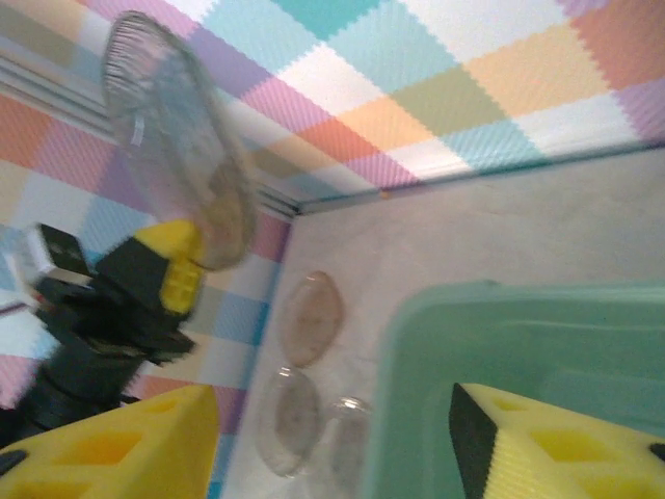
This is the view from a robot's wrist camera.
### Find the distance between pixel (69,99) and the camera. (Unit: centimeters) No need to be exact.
Somewhere near 60 cm.

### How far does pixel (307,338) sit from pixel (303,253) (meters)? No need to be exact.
The distance is about 0.17 m.

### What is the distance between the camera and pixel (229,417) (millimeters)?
Depth: 788 mm.

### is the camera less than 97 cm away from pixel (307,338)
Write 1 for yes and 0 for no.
1

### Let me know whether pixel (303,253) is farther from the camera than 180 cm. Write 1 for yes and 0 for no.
0

